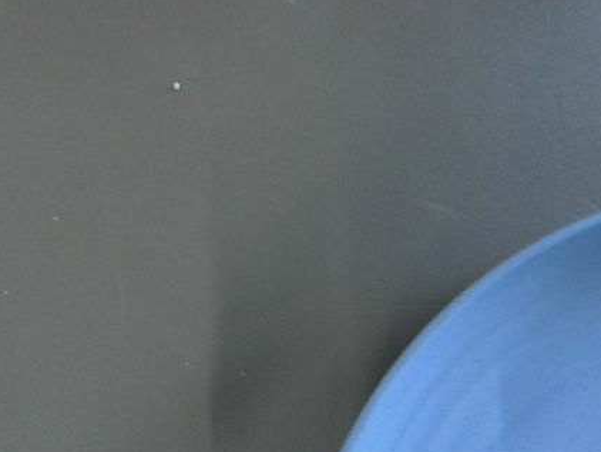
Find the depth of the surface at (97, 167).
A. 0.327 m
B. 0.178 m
B
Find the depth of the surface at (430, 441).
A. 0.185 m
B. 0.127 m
A
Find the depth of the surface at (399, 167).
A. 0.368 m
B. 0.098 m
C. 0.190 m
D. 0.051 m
C
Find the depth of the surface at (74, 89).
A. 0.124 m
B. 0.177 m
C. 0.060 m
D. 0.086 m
B
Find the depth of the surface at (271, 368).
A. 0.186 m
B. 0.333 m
A
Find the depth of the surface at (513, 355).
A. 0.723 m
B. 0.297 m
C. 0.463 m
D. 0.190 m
D
